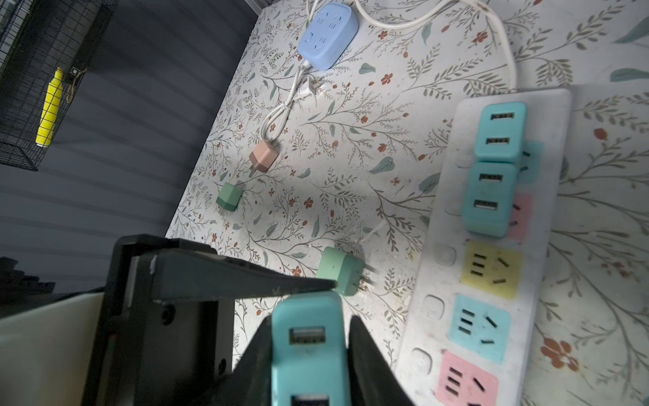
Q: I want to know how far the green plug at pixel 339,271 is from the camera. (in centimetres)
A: roughly 25.7 centimetres
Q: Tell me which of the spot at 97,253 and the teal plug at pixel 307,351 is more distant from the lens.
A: the spot at 97,253
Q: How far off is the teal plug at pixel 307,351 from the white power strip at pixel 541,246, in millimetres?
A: roughly 187 millimetres
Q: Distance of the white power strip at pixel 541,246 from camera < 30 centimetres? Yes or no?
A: yes
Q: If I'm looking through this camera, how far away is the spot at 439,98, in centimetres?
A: roughly 26.8 centimetres
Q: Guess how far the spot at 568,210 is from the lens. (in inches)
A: roughly 7.1 inches
